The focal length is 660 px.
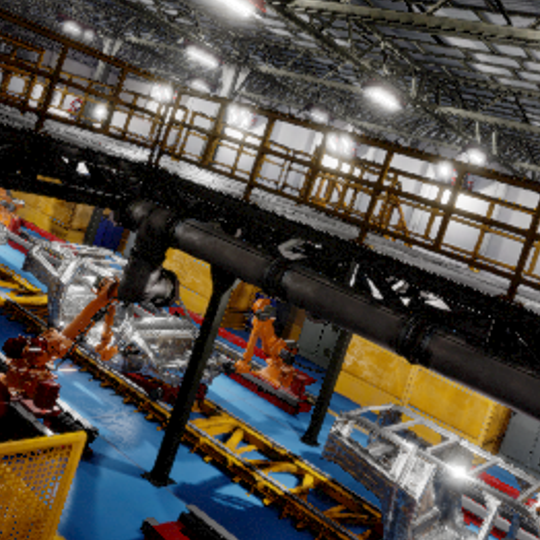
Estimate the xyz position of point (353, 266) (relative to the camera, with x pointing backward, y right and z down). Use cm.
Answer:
(-820, 107, -7)

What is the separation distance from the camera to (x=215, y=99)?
987 cm

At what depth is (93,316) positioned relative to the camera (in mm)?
10639

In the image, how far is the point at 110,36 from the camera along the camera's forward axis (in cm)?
2832

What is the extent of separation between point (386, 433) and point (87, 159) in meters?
5.67

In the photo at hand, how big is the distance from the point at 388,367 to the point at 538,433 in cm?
370

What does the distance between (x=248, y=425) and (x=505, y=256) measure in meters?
23.9

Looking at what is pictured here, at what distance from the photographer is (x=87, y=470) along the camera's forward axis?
967 centimetres

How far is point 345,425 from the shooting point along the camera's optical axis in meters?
9.46

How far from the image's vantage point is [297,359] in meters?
18.7

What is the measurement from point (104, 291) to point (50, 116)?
116 inches

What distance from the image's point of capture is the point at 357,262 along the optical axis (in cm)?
817

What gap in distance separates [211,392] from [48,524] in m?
8.45

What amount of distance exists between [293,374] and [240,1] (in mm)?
7768

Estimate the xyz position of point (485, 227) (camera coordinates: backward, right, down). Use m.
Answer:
(-11.18, 3.78, -0.77)

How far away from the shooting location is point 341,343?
12717mm

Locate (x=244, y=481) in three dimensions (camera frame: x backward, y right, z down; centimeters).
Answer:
(-1077, -34, 323)

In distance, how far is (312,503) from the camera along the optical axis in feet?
35.1

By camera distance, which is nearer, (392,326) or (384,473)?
(392,326)
